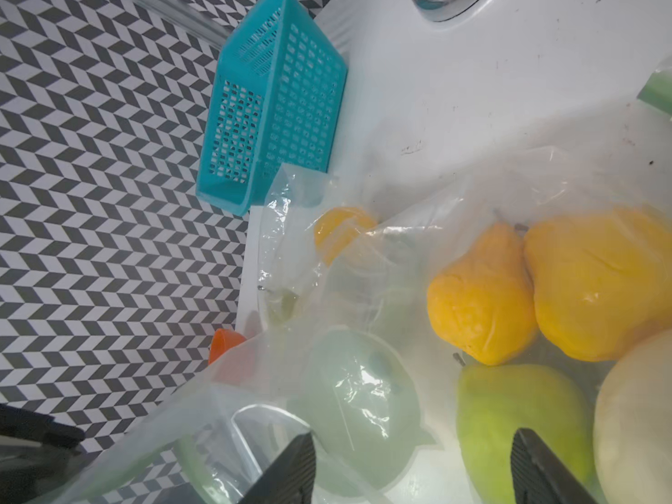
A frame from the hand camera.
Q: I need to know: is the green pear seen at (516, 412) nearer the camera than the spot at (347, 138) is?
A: Yes.
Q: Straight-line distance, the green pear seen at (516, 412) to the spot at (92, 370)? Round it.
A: 70 cm.
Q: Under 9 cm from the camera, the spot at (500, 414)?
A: No.
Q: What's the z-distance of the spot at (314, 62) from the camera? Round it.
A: 39 cm.
